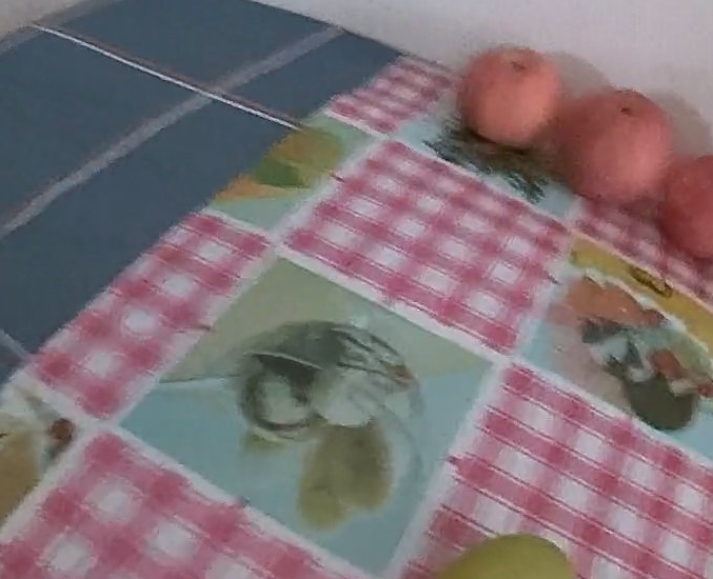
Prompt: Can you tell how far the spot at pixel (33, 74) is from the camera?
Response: Roughly 40.9 centimeters

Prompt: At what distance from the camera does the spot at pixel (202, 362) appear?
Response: Roughly 25.6 centimeters

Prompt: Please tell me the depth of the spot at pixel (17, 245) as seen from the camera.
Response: Roughly 28.7 centimeters

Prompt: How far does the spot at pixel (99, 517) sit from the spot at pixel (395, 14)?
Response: Roughly 43.9 centimeters

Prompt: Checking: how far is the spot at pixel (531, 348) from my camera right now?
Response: Roughly 28.9 centimeters

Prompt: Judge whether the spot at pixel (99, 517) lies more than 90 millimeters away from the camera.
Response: Yes

